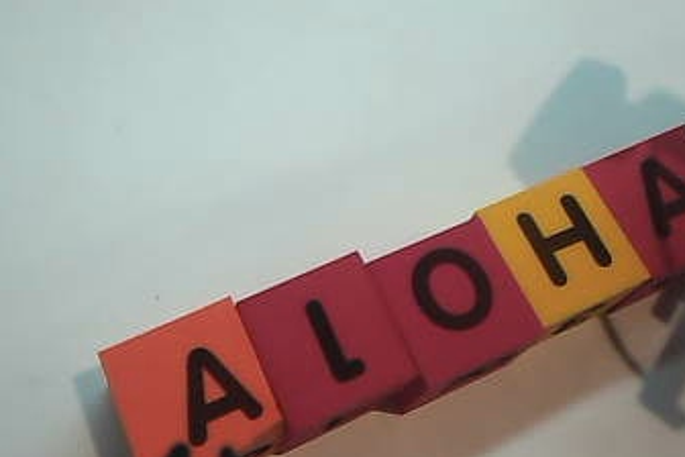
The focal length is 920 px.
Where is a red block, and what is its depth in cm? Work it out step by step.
Position in the image: (329, 345)
Opposite edges: (288, 279), (351, 417)
Size in the image = √((351 - 288)² + (417 - 279)²) = 152 px
Actual size ≈ 5.3 cm
Depth = focal length · actual size / size in the image = 920 · 5.3 / 152 = 32.1 cm
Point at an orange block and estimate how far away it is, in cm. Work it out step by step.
Position in the image: (188, 384)
Opposite edges: (124, 426), (259, 369)
Size in the image = √((259 - 124)² + (426 - 369)²) = 147 px
Actual size ≈ 5.0 cm
Depth = focal length · actual size / size in the image = 920 · 5.0 / 147 = 31.3 cm
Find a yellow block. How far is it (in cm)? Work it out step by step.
Position in the image: (569, 254)
Opposite edges: (530, 187), (600, 307)
Size in the image = √((600 - 530)² + (307 - 187)²) = 139 px
Actual size ≈ 5.3 cm
Depth = focal length · actual size / size in the image = 920 · 5.3 / 139 = 35.1 cm
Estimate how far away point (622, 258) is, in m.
0.364
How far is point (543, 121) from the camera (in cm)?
45.1
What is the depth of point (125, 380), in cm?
32.5
